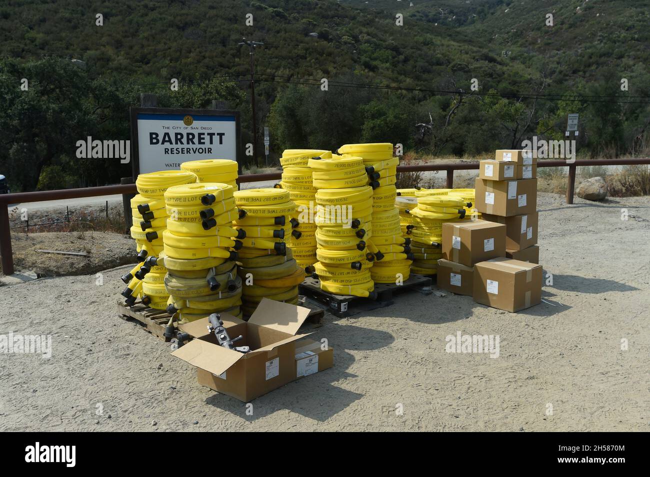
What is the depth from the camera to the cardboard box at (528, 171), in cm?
696.1
